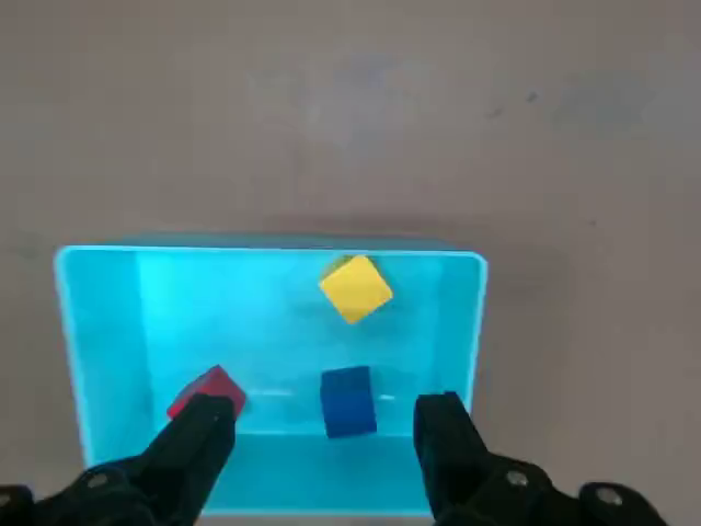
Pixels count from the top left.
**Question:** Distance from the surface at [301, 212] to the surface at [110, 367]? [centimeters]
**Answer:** 22cm

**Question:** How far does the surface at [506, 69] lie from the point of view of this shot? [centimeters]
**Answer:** 38cm

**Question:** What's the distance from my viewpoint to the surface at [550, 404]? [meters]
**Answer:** 0.47m

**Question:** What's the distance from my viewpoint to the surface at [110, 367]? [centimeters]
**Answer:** 37cm

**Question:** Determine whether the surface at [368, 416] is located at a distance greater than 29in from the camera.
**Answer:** no

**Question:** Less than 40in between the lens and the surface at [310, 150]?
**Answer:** yes

